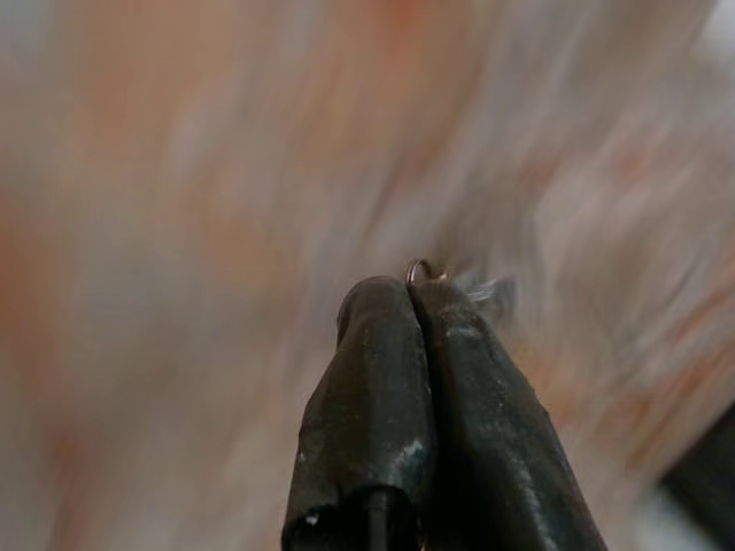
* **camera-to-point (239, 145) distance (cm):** 15.0
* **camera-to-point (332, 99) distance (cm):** 15.4
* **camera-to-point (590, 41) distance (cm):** 18.4
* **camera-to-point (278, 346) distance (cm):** 21.1
